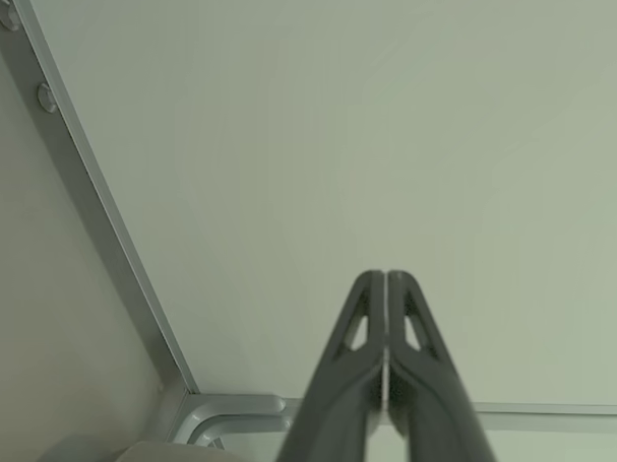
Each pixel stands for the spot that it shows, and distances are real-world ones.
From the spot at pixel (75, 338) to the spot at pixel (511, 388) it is 68.7 cm.
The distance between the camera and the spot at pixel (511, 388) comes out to 78.4 cm.
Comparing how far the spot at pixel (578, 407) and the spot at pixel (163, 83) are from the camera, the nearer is the spot at pixel (163, 83).
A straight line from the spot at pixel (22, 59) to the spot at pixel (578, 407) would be 98.4 cm long.
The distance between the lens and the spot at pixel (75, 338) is 74.8 cm.
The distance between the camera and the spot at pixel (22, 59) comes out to 68.2 cm.
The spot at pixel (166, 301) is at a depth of 80.7 cm.
